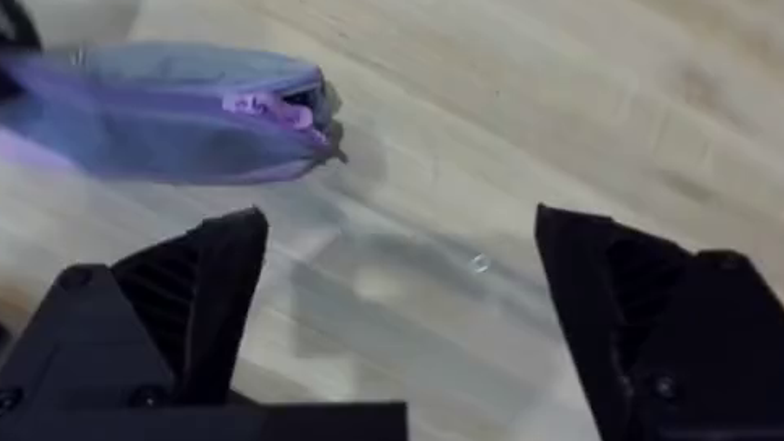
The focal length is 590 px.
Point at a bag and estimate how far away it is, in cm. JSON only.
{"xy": [183, 114], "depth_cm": 32.3}
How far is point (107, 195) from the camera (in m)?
0.409
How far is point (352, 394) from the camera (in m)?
0.416
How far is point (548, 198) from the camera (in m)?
0.438
